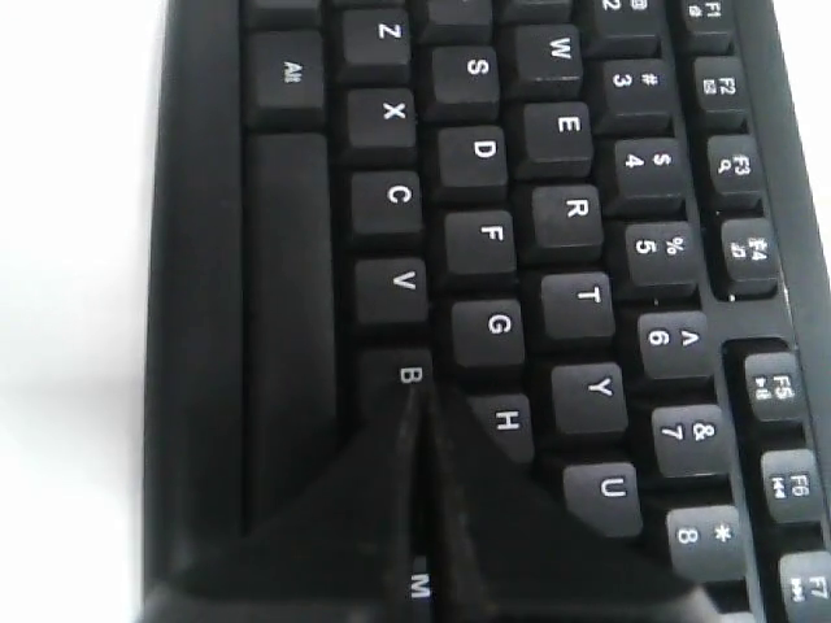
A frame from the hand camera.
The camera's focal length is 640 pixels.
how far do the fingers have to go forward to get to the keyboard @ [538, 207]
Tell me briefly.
Something like 3.1 centimeters.
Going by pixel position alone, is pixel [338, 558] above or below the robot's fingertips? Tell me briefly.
Pixel [338, 558] appears below the robot's fingertips in the camera image.
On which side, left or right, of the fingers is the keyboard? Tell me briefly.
Right!
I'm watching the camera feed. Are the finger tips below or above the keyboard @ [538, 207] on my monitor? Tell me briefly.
The finger tips appear below the keyboard @ [538, 207] in the photo.
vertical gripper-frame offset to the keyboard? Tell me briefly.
Estimate: 4.2 centimeters up.
